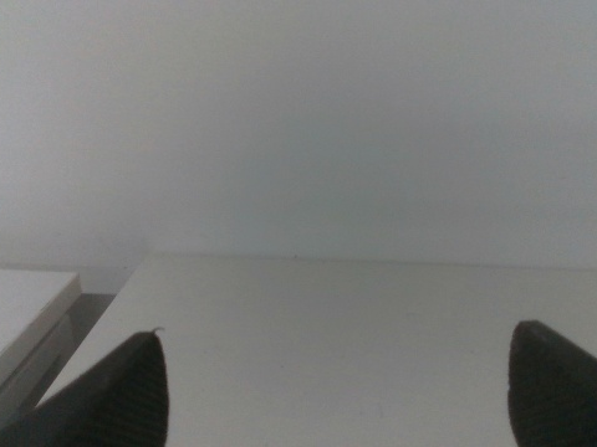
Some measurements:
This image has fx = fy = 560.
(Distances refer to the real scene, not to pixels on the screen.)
[INFO] direct distance point <540, 155>–point <550, 68>: 0.091 m
[INFO] point <34, 225> depth: 0.669 m
[INFO] lens-to-point <234, 267> distance: 0.645 m
